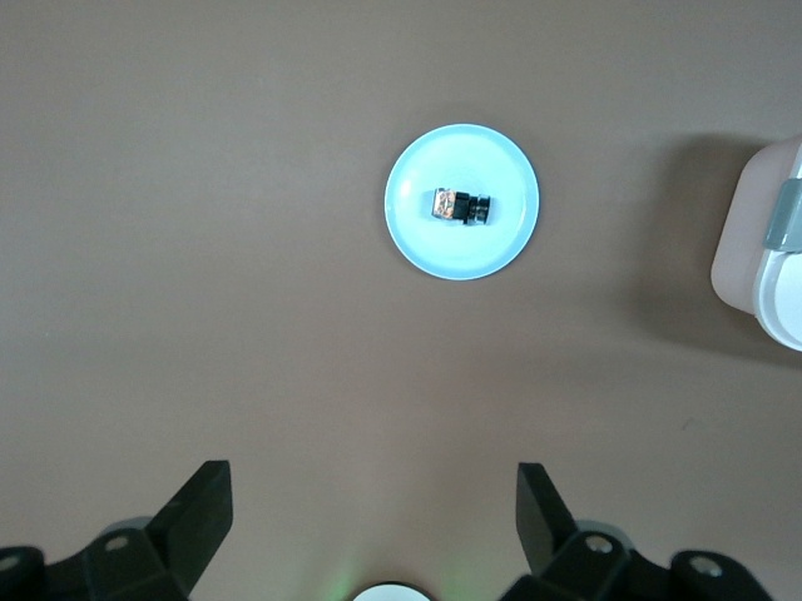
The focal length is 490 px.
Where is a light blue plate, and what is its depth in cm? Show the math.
Pixel: (434, 252)
Edges: (384, 202), (539, 202)
Apparent size = 539 - 384 = 155 px
Actual size: about 18.8 cm
Distance from the camera = focal length * actual size / apparent size = 490 * 18.8 / 155 = 59.4 cm
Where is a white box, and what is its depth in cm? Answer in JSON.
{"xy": [760, 269], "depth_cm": 45.5}
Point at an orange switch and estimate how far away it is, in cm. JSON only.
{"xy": [461, 204], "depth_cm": 57.4}
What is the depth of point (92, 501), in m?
0.722
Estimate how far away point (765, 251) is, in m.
0.454
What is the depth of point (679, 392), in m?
0.626
